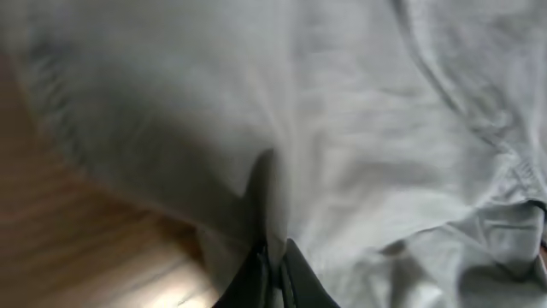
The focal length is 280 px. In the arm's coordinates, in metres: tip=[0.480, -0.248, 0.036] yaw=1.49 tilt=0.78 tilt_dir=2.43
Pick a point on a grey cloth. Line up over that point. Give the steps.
Grey cloth: pixel (386, 90)
Spot straight below the gripper: (235, 239)
Error right in the image ≈ 0.102 m
Error up in the image ≈ 0.090 m
Image right, in the arm's axes = (cos(yaw), sin(yaw)) = (cos(1.49), sin(1.49)) = (0.081, 0.997)
Image up, in the arm's axes = (-sin(yaw), cos(yaw)) = (-0.997, 0.081)
Move = error right × image right + error up × image up = 0.102 × (0.081, 0.997) + 0.090 × (-0.997, 0.081) = (-0.081, 0.109) m
Target = tip + move = (0.480, -0.248) + (-0.081, 0.109) = (0.399, -0.139) m
Length of the move = √((-0.081)² + 0.109²) = 0.136 m
Lined up to begin with (within 0.02 m)? 0.136 ≥ 0.02, so no
